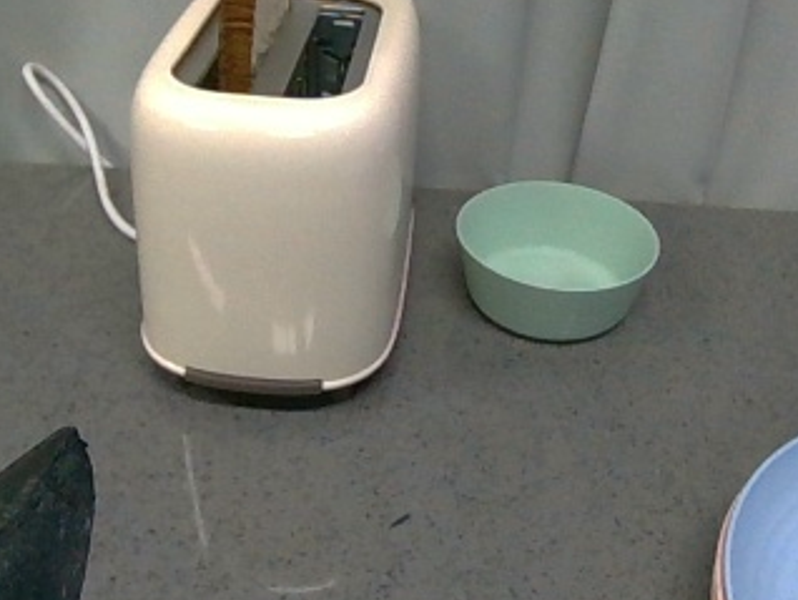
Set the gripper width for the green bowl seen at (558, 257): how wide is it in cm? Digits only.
11.3
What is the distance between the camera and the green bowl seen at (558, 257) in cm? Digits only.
64.1
